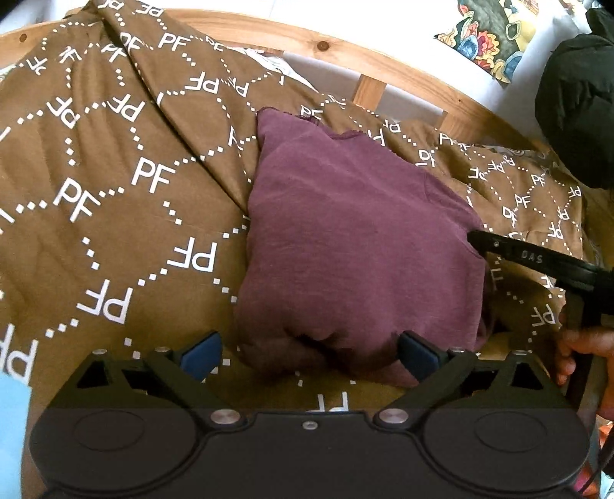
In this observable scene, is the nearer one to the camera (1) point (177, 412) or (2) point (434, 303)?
(1) point (177, 412)

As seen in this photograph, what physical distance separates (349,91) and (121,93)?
1.276ft

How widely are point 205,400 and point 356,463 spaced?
4.3 centimetres

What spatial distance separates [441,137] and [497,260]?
21.8 centimetres

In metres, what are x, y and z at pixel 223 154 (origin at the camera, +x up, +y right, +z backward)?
(0.095, -0.074, -0.225)

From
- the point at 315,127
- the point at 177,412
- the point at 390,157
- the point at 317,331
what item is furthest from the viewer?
the point at 390,157

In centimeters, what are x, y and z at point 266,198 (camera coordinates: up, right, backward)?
(4.5, -2.9, -18.9)

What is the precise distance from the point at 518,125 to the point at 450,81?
24.6 centimetres

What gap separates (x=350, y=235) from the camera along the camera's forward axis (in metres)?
0.167

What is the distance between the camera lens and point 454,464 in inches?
1.59

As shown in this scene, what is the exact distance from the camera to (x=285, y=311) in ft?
0.473

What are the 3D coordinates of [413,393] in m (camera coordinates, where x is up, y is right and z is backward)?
(-0.035, 0.028, -0.070)

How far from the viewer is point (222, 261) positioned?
0.196 metres

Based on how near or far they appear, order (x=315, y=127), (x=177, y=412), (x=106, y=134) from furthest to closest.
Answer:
(x=315, y=127) > (x=106, y=134) > (x=177, y=412)

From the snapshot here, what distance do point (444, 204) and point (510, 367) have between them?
0.798 ft

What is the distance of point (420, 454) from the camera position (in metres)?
0.046

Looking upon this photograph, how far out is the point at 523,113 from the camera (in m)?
0.503

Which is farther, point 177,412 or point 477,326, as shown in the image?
point 477,326

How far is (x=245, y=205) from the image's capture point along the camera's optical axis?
0.226m

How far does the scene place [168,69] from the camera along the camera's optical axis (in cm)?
20.3

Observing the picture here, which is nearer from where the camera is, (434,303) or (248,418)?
(248,418)

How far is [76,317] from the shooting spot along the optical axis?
120 mm

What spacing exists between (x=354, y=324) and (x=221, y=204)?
0.475ft
